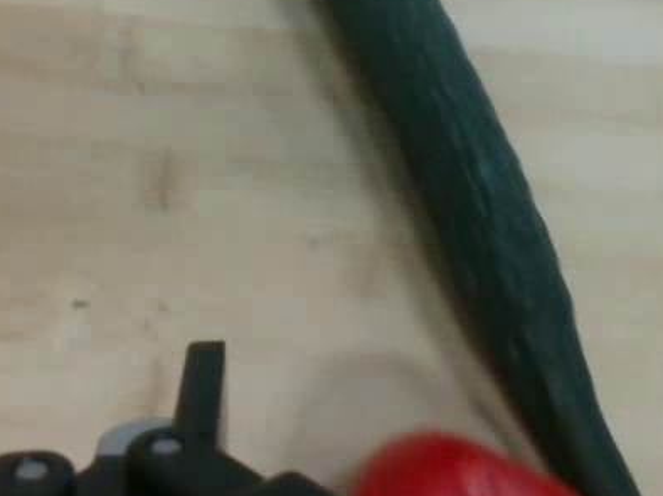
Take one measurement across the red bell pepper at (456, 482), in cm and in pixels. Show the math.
True span ≈ 5.7 cm
Opposite edges: (350, 488), (553, 478)
Apparent span = √((553 − 350)² + (488 − 478)²) = 203 px
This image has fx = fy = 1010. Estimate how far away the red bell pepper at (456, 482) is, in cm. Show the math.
Distance from the camera = focal length × true span ÷ apparent span = 1010 × 5.7 ÷ 203 = 28.4 cm
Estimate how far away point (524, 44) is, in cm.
37.8
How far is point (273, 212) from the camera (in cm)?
35.3
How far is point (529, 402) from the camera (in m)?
0.33
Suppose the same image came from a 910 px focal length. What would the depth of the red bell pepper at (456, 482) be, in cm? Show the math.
Distance from the camera = focal length × true span ÷ apparent span = 910 × 5.7 ÷ 203 = 25.6 cm
